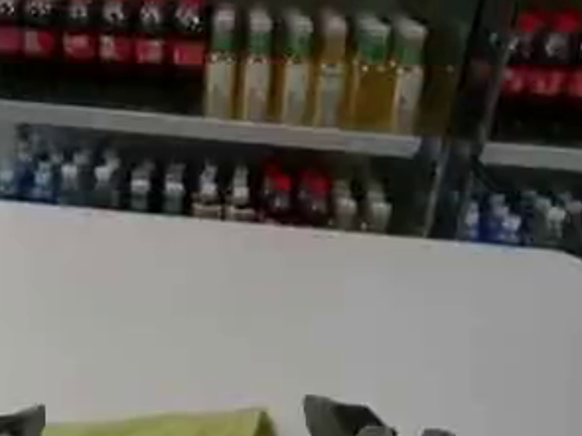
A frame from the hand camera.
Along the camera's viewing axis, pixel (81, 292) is 18.3 in out.
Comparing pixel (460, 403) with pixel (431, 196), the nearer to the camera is pixel (460, 403).
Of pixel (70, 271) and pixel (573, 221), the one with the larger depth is pixel (573, 221).
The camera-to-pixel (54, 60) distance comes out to 50.6 in.
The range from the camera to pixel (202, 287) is 19.8 in.
